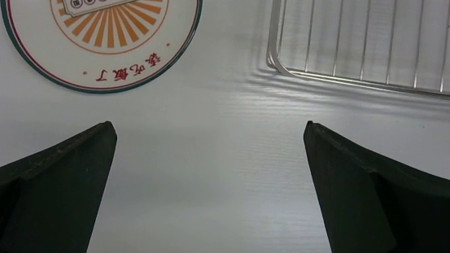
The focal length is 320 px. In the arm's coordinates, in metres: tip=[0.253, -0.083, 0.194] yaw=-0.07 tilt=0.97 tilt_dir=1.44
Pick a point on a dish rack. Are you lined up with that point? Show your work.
Dish rack: at (376, 1)
Where the gripper would land if lowered vertically: (200, 126)
Error right in the image ~ 0.199 m
Error up in the image ~ 0.137 m
Image right, in the arm's axes = (cos(yaw), sin(yaw)) = (cos(-0.07), sin(-0.07)) = (0.998, -0.070)
Image up, in the arm's axes = (-sin(yaw), cos(yaw)) = (0.070, 0.998)
Move = error right * image right + error up * image up = 0.199 * (0.998, -0.070) + 0.137 * (0.070, 0.998) = (0.208, 0.123) m
Goal = tip + move = (0.253, -0.083) + (0.208, 0.123) = (0.461, 0.040) m
Length of the move = sqrt(0.208**2 + 0.123**2) = 0.242 m
Lined up (within 0.02 m)? 0.242 >= 0.02, so no
